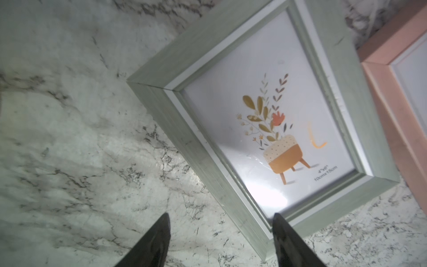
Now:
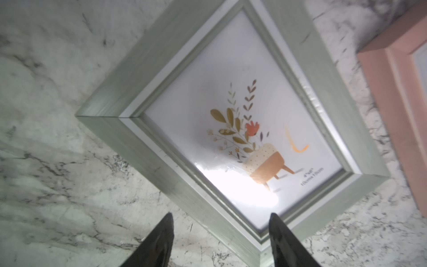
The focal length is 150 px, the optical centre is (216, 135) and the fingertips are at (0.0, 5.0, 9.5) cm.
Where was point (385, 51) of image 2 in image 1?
[362, 65]
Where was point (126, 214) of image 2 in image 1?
[139, 220]
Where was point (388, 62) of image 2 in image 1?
[366, 73]
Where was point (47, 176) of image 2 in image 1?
[73, 188]
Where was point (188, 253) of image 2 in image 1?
[196, 256]
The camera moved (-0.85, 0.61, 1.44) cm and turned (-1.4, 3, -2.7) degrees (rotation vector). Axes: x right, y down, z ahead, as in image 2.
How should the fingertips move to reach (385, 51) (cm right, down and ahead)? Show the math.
Match in image 1: (362, 65)
Lens distortion: small
Without the rotation = (362, 65) rotated by (1.4, -3, 2.7) degrees = (352, 71)
Shift in x = 352 − 385 = -33 px
Pixels from centre = 352 − 216 = 136 px
Depth = (focal length × move right − pixels from centre × move ahead) / shift = (150 × (-0.85) − 136 × 1.44) / (-33) = (-127.5 − 195.84) / (-33) = -323.34 / (-33) = 9.8 cm
Right of the camera ≈ 11.1 cm
Down from the camera ≈ -5.2 cm
From the fingertips = (right, down, depth) − fingertips = (11.1, -5.2, 9.8) − (0.0, 5.0, 9.5) = (11.1, -10.2, 0.3) cm
Between the fingers? no
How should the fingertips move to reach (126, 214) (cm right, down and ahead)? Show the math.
Match in image 1: (139, 220)
Lens distortion: small
Without the rotation = (139, 220) rotated by (1.4, -3, 2.7) degrees = (126, 214)
Shift in x = 126 − 126 = 0 px, too small to triangulate
Depth by eye ≈ 13.9 cm
Right of the camera ≈ -8.4 cm
Down from the camera ≈ 6.9 cm
From the fingertips = (right, down, depth) − fingertips = (-8.4, 6.9, 13.9) − (0.0, 5.0, 9.5) = (-8.4, 1.9, 4.4) cm
Between the fingers? no
